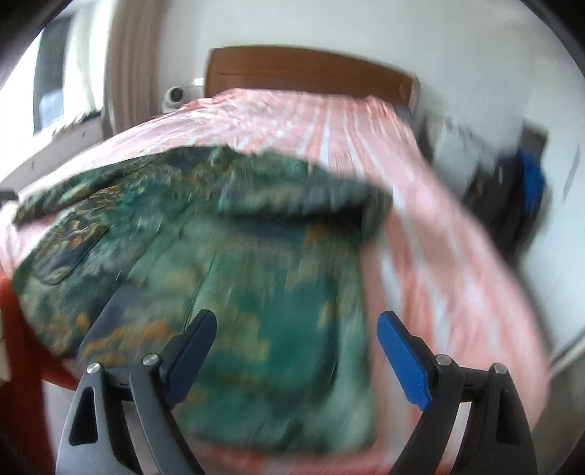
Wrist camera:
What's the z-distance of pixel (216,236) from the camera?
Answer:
The depth is 10.6 in.
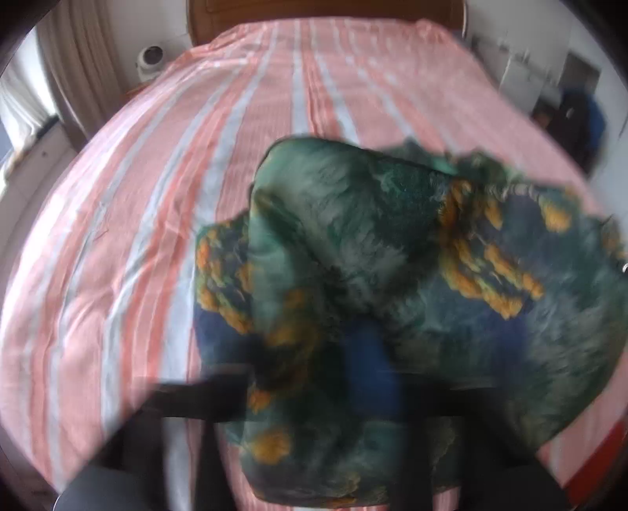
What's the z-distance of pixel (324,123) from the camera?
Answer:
The depth is 13.7 in.
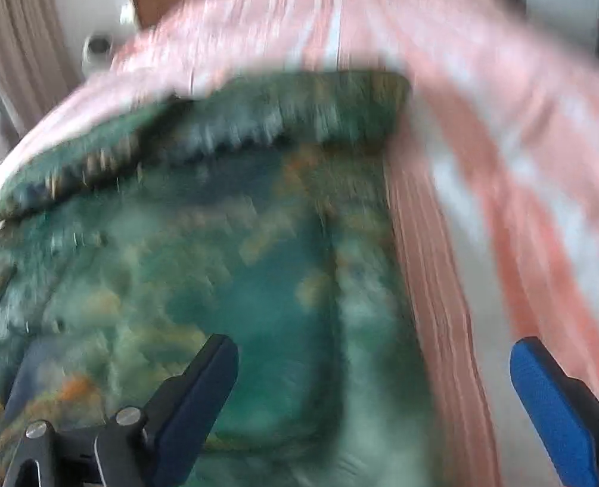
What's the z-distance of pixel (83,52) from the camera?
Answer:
The depth is 66.9 in.
